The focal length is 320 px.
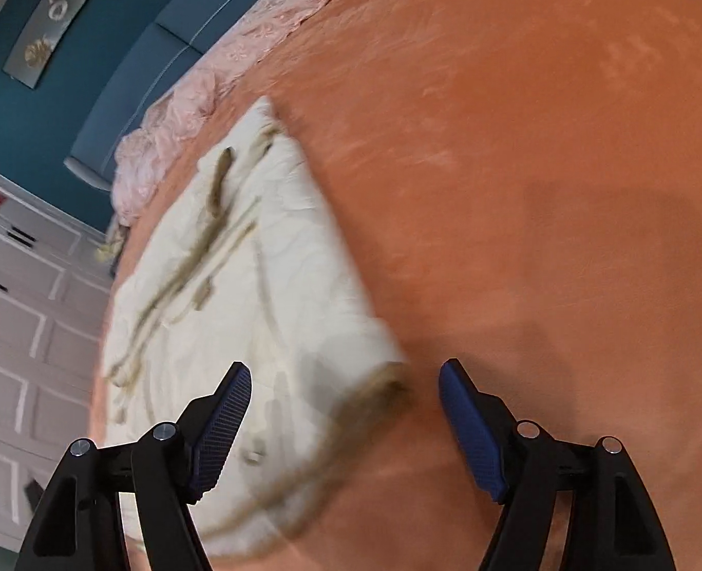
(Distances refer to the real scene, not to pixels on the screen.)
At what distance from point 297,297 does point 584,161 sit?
0.526 feet

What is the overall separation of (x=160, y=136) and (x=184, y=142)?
0.146m

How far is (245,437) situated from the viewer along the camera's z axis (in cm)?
15.4

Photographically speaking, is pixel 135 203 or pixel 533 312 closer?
pixel 533 312

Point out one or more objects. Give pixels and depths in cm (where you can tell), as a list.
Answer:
- garment (250, 301)
- blue headboard (148, 95): 119.3 cm

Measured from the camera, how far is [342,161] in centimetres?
22.8

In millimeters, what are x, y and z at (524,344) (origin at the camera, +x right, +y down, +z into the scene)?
(64, 21, 103)

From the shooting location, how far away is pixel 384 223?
6.81 inches

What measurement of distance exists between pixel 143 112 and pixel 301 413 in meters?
1.816

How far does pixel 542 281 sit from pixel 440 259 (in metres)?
0.049

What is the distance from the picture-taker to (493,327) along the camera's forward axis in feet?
0.373

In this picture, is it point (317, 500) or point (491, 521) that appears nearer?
point (491, 521)

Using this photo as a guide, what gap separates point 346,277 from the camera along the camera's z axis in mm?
156

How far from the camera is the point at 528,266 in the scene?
0.113 m

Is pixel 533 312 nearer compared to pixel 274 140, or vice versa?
pixel 533 312

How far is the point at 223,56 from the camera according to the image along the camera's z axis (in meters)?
0.963

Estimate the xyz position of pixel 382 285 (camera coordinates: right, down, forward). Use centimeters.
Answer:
(1.6, 0.0, 15.6)

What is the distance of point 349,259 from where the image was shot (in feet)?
0.584
